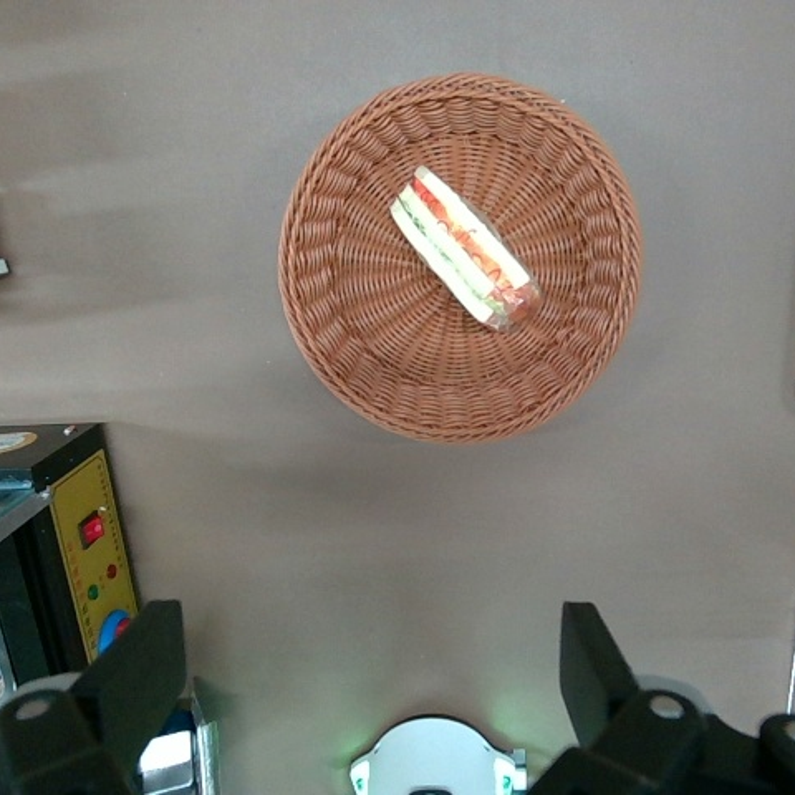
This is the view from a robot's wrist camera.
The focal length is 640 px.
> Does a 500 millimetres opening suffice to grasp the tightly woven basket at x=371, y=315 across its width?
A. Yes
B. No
A
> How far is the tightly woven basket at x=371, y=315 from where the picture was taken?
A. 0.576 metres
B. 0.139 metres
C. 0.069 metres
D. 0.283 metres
A
